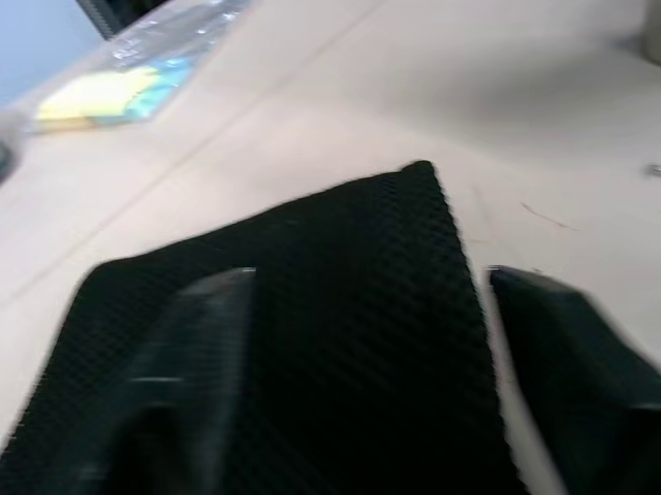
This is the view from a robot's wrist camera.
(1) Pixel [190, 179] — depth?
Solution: about 8.9 in
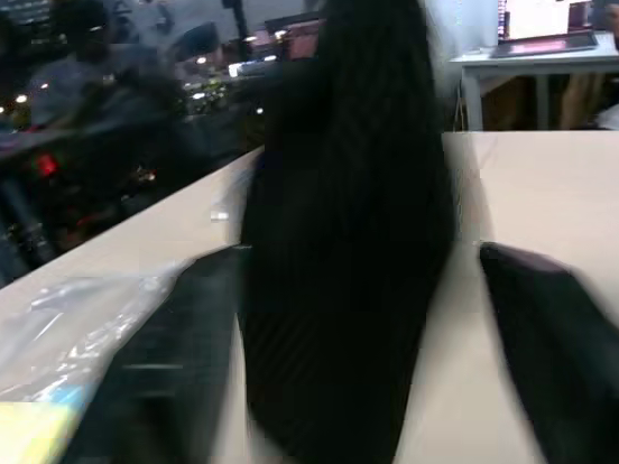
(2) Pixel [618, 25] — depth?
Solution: about 34.6 in
